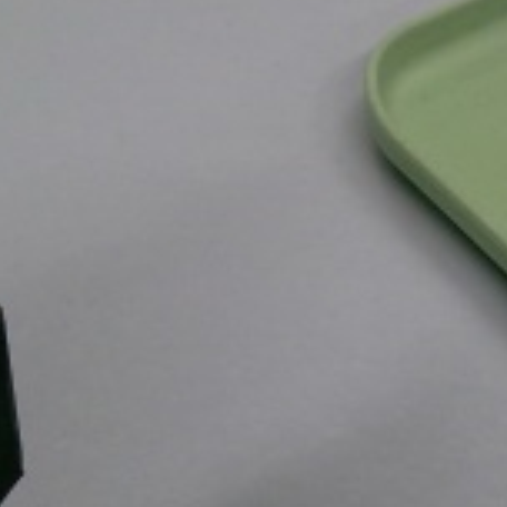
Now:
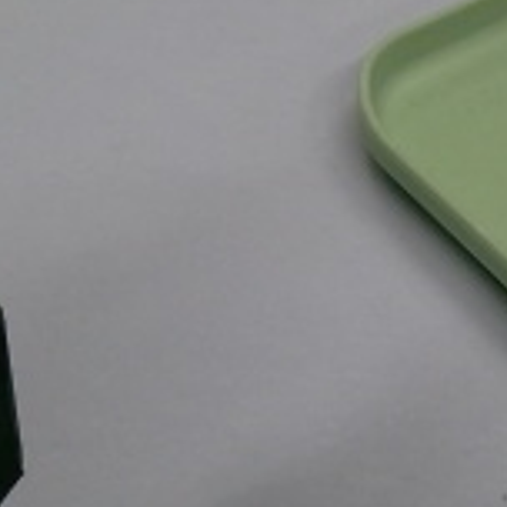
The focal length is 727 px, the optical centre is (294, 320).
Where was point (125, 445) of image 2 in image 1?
[134, 435]
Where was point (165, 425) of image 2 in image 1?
[173, 415]
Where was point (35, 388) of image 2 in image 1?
[44, 378]
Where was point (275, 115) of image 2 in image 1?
[282, 108]
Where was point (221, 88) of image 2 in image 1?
[229, 81]
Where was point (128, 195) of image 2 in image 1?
[136, 187]
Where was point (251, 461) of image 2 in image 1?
[260, 452]
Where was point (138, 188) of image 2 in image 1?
[146, 180]
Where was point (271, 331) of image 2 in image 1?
[279, 323]
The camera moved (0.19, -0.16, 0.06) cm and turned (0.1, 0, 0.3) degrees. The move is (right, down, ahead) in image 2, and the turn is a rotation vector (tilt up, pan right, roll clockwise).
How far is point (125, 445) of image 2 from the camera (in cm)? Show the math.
Same point in image 1: (134, 435)
Lens distortion: small
With the camera's turn undone = (134, 435) rotated by (-0.1, 0, -0.3) degrees = (135, 437)
Parallax in x = 135 − 125 = 10 px
Pixels from centre = 135 − 294 = -159 px
Depth = (focal length × move right − pixels from centre × move ahead) ÷ parallax = (727 × 0.19 − (-159) × 0.06) ÷ 10 = (138.13 − (-9.54)) ÷ 10 = 147.67 ÷ 10 = 14.8 cm
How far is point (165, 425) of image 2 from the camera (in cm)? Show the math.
Same point in image 1: (173, 415)
Lens distortion: small
With the camera's turn undone = (173, 415) rotated by (-0.1, 0, -0.3) degrees = (173, 417)
Parallax in x = 173 − 165 = 8 px, too small to triangulate
Estimated depth ≈ 15.3 cm
